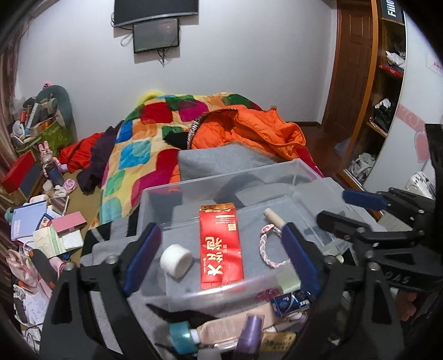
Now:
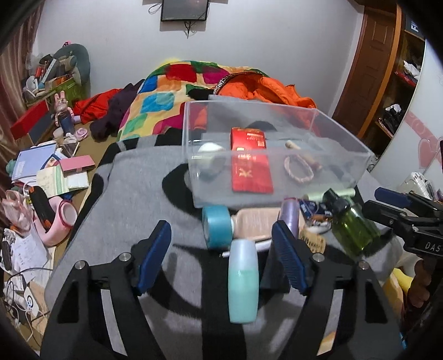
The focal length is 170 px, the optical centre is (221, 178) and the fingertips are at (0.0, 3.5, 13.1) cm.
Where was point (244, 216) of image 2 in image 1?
[209, 328]
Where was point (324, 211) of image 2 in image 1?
[300, 302]
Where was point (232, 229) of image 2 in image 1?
[196, 342]
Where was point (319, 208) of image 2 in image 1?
[293, 303]
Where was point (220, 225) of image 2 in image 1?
[183, 343]
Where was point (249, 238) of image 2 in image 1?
[216, 342]
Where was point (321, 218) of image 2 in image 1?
[294, 313]
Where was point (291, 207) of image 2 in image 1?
[253, 323]
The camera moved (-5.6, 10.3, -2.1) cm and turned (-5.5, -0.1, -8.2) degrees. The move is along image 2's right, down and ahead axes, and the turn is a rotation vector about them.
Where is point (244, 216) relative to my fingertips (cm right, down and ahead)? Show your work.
Same point in image 1: (209, 328)
Lens distortion: too large to triangulate
Depth ≈ 16.1 cm
Right of the camera = (x - centre x) · depth / focal length = (244 - 221) · 16.1 / 170 = 2.2 cm
Down from the camera = (y - centre y) · depth / focal length = (216 - 178) · 16.1 / 170 = 3.6 cm
Offset = (right, down, depth) - fingertips = (2.2, 3.6, 16.1) - (0.0, 3.5, 13.1) = (2.2, 0.1, 3.0) cm
Is that point where the fingertips would close? no
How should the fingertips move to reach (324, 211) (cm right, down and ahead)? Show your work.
Same point in image 1: (300, 302)
Lens distortion: too large to triangulate
Depth ≈ 18.1 cm
Right of the camera ≈ 12.8 cm
Down from the camera ≈ 4.1 cm
Offset = (right, down, depth) - fingertips = (12.8, 4.1, 18.1) - (0.0, 3.5, 13.1) = (12.8, 0.6, 5.0) cm
Is that point where the fingertips would close? no
